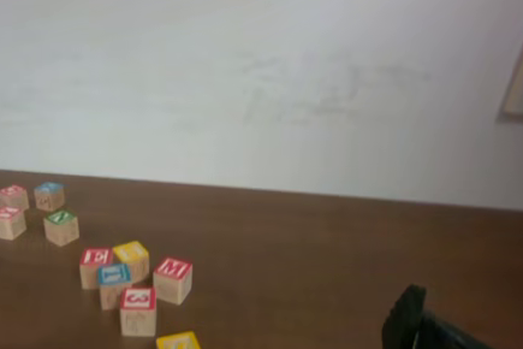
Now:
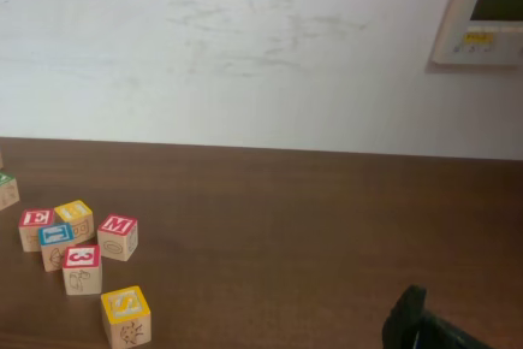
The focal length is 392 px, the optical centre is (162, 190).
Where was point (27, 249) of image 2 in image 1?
[85, 286]
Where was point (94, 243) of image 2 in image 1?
[149, 285]
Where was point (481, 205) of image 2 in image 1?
out of view
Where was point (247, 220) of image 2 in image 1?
[302, 270]
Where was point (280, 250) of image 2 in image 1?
[338, 304]
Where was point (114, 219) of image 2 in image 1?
[170, 262]
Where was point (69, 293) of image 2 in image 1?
[124, 333]
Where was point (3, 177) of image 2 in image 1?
[65, 215]
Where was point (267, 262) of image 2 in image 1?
[323, 316]
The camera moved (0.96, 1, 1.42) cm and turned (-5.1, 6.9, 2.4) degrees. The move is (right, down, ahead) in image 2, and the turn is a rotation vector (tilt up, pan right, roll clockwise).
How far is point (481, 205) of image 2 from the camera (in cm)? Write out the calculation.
Same point in image 1: out of view, so can't triangulate
Estimated depth ≈ 48.9 cm
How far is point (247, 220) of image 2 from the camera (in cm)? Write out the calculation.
Same point in image 1: (302, 270)
Lens distortion: small
Corrected for the turn = (302, 270) rotated by (5.1, -6.9, -2.4) degrees = (252, 227)
Parallax in y = 227 − 220 = 7 px, too small to triangulate
Estimated depth ≈ 44.5 cm
